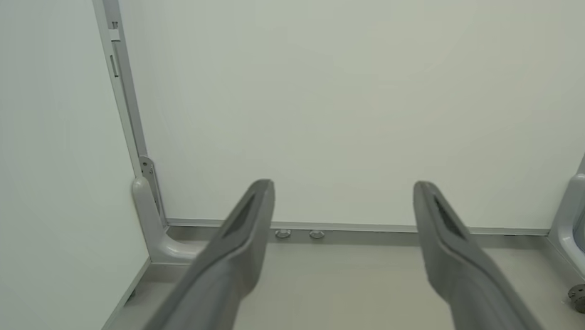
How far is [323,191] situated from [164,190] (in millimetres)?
335

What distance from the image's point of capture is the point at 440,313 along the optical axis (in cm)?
64.0

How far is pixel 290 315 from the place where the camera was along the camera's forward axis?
2.152 feet

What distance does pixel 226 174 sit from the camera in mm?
742

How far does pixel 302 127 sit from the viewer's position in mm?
684

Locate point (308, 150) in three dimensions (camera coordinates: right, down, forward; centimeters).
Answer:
(3.4, -2.8, 70.6)

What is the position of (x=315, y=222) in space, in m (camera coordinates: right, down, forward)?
(0.053, 0.130, 0.786)

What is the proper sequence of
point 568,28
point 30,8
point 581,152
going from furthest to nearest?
point 581,152 → point 568,28 → point 30,8

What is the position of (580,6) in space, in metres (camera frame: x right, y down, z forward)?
(0.494, -0.276, 0.544)

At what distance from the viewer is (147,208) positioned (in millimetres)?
646

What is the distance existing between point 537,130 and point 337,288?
20.28 inches

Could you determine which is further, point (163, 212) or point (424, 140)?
point (163, 212)

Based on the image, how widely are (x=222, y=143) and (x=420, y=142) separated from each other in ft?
1.29

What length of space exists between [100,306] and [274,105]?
0.43 m

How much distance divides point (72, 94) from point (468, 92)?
0.63 meters

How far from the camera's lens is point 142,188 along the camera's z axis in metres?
0.63

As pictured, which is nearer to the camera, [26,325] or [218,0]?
[26,325]

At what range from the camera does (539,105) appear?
0.62 meters

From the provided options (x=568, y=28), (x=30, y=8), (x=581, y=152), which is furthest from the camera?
(x=581, y=152)

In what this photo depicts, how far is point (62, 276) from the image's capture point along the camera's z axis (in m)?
0.47

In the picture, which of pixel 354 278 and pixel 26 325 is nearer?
pixel 26 325

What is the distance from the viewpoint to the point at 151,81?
26.12 inches

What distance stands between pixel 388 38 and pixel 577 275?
64.4 cm
